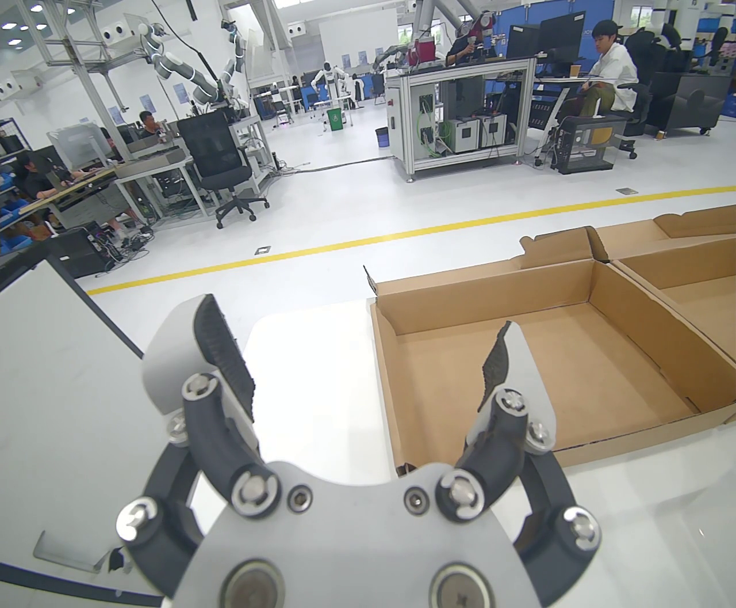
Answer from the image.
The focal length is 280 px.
1. In the actual world, pixel <195, 76> is how far from pixel <105, 338>? Answer in a sentence.
Measured in 3D, the distance from pixel <195, 76> to pixel <105, 338> is 3.42 m.
2. Depth of pixel <195, 76> from the viewer? Answer in a sentence.
Measured from the camera, pixel <195, 76> is 2.61 m away.
3. Pixel <108, 203> nearer to the lens than pixel <362, 202>?
no
4. depth from camera for pixel <201, 122>
Answer in a sentence.
The camera's distance to pixel <201, 122> comes out to 2.62 m.
5. camera to pixel <105, 338> distance pls
Answer in a sentence.
The depth of pixel <105, 338> is 0.47 m.
6. Looking at this photo, is pixel <434, 168> farther from the camera than pixel <227, 481>?
yes
